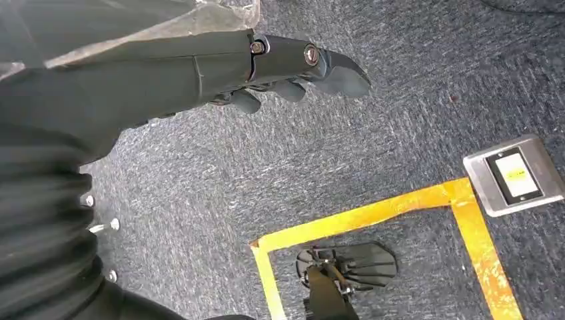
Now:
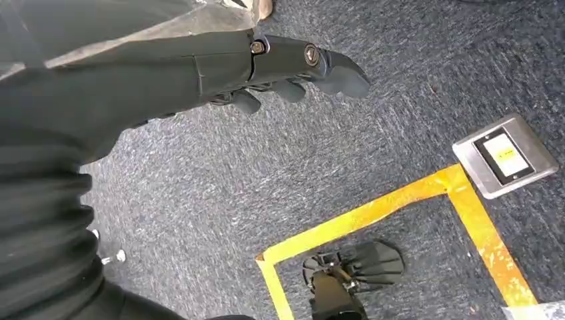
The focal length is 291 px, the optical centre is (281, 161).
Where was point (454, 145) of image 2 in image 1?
[465, 158]
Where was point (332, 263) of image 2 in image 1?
[326, 260]
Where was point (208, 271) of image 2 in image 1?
[201, 249]
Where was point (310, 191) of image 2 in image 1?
[312, 185]
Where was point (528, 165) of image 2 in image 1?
[538, 189]
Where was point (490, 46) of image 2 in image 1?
[518, 60]
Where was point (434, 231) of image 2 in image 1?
[432, 240]
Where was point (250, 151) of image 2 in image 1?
[255, 137]
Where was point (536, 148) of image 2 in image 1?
[549, 172]
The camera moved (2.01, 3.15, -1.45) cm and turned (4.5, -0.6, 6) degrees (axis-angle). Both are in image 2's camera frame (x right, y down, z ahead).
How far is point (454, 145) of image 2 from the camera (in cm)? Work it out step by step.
In image 1: (465, 158)
Lens distortion: small
With the camera's turn undone = (465, 158) rotated by (-4.5, 0.6, -6) degrees = (469, 161)
Parallax in y = 161 − 145 = 16 px
Pixels from centre = 161 − 161 = 0 px
Depth = (focal length × move down − pixels from centre × move ahead) ÷ parallax = (291 × 3.15 − 0 × (-1.45)) ÷ 16 = (916.65 − 0) ÷ 16 = 916.65 ÷ 16 = 57.3 cm
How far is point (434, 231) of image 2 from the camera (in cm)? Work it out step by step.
In image 1: (432, 240)
Lens distortion: small
With the camera's turn undone = (432, 240) rotated by (-4.5, 0.6, -6) degrees = (448, 249)
Parallax in y = 249 − 231 = 18 px
Pixels from centre = 249 − 161 = 88 px
Depth = (focal length × move down − pixels from centre × move ahead) ÷ parallax = (291 × 3.15 − 88 × (-1.45)) ÷ 18 = (916.65 − (-127.6)) ÷ 18 = 1044.25 ÷ 18 = 58.0 cm
